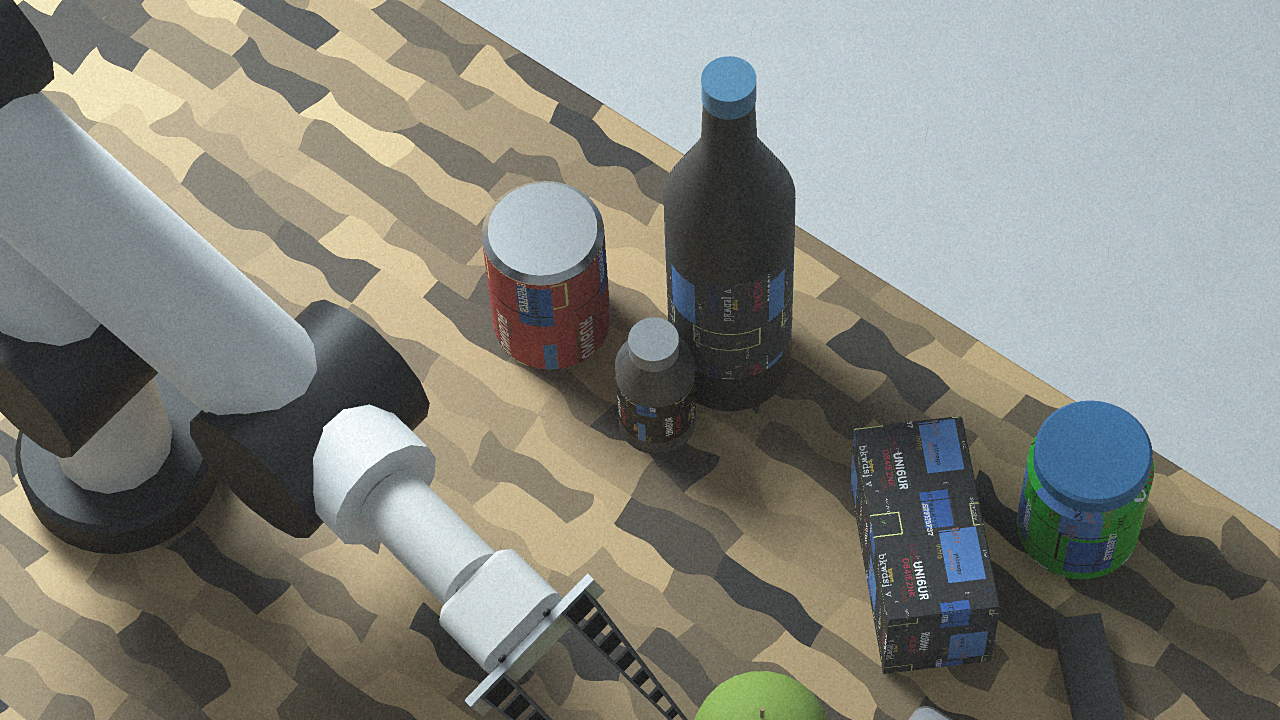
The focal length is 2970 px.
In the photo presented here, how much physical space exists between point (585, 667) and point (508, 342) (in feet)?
0.717

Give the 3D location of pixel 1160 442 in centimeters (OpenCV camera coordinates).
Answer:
(46.3, 7.3, 264.1)

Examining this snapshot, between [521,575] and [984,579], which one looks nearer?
[521,575]

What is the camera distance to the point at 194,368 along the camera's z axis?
1615mm

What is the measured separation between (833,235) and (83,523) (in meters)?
1.128

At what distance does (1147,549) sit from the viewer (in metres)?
1.788

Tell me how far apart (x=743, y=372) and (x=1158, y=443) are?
93.0cm

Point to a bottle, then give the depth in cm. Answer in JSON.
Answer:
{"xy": [731, 247], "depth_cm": 168.1}

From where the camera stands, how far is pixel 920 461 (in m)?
1.738

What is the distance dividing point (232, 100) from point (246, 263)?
0.129 meters

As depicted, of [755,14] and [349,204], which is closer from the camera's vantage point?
[349,204]

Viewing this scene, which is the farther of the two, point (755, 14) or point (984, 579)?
point (755, 14)

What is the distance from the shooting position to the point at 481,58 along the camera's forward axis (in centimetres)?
198.4

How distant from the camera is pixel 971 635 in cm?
171.8

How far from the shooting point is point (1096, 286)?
2.724 m

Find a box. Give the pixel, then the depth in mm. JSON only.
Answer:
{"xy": [923, 545], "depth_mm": 1711}

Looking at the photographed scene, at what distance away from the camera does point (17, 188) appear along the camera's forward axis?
60.67 inches

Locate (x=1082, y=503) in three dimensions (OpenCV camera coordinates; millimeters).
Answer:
(253, 82, 1696)

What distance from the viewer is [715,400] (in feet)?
6.017
